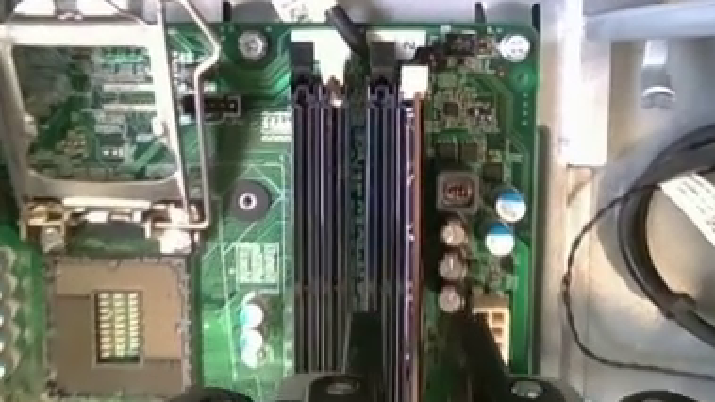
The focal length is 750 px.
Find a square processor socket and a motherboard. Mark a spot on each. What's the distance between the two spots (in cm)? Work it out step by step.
Square processor socket: pixel (121, 312), depth ≈ 21.2 cm
Motherboard: pixel (40, 227), depth ≈ 20.7 cm
Gap in the image plane ≈ 3.3 cm
Depth gap = 21.2 - 20.7 = 0.5 cm
Total distance = sqrt(gap in the image plane^2 + depth gap^2) = sqrt(3.3^2 + 0.5^2) = 3.3 cm
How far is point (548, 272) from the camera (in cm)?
22.1
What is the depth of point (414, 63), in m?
0.193
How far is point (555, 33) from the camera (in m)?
0.212
